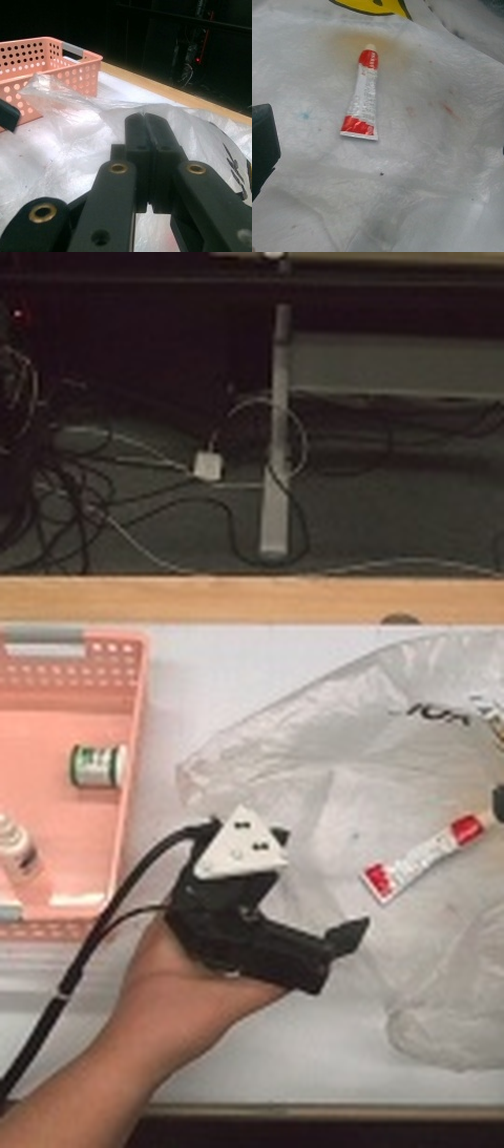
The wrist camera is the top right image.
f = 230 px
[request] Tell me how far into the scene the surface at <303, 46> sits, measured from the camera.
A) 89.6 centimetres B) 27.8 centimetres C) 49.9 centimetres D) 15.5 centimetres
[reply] B
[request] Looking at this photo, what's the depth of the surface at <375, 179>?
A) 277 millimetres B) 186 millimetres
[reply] B
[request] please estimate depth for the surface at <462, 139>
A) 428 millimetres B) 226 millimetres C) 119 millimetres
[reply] B
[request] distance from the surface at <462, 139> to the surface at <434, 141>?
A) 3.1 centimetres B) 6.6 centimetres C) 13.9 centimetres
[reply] A
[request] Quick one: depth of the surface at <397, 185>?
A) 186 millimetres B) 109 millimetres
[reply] A
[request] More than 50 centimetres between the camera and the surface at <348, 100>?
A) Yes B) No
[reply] B
